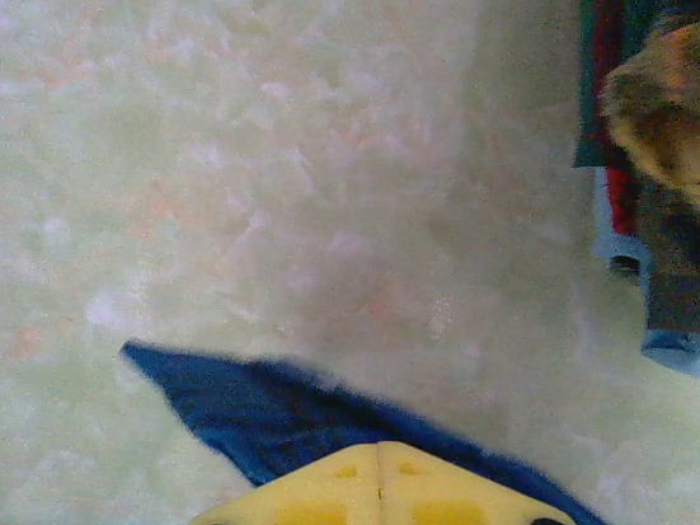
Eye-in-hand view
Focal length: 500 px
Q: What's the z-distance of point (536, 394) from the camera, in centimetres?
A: 23.6 centimetres
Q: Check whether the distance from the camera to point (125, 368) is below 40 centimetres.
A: yep
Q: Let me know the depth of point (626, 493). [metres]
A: 0.234 metres
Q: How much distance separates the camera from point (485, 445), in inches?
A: 9.3 inches
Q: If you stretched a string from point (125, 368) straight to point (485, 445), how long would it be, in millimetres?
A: 178 millimetres
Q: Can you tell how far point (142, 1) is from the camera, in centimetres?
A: 24.3 centimetres
